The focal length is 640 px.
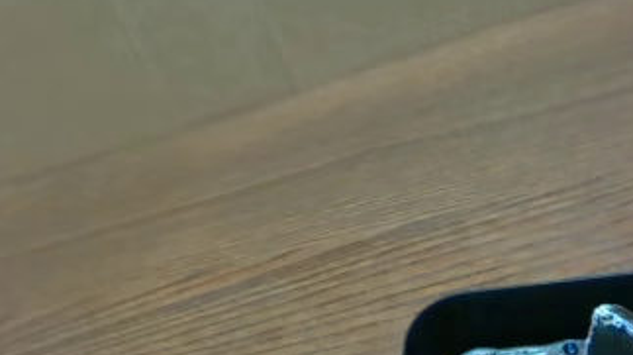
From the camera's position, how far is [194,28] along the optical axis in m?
0.638

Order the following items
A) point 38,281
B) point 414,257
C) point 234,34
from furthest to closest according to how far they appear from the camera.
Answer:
point 234,34
point 38,281
point 414,257

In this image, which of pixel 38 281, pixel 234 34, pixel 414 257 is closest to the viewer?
pixel 414 257

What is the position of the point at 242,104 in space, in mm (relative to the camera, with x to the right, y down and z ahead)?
(-81, -79, 680)

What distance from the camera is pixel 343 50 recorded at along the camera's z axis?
0.631m

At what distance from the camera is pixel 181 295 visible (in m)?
0.449

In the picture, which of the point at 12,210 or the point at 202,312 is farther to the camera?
the point at 12,210

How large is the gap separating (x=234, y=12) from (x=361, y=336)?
381 millimetres

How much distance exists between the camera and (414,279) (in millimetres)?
375

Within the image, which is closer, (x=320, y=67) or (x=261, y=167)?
(x=261, y=167)

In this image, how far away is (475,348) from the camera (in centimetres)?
30.0

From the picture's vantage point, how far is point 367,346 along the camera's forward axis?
34.7 centimetres

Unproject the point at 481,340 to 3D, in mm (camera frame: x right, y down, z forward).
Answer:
(73, 72, 298)

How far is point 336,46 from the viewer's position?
63.0 centimetres

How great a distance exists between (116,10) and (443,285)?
0.454 meters

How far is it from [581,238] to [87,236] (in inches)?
16.48

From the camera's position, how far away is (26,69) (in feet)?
2.265

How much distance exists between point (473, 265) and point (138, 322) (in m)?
0.229

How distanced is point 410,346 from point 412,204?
0.160 m

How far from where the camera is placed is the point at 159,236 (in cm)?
52.8

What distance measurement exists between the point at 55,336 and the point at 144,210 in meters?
0.143

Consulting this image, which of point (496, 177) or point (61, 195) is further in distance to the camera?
point (61, 195)

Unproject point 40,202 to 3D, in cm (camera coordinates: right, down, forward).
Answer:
(-30.4, 2.8, 68.7)
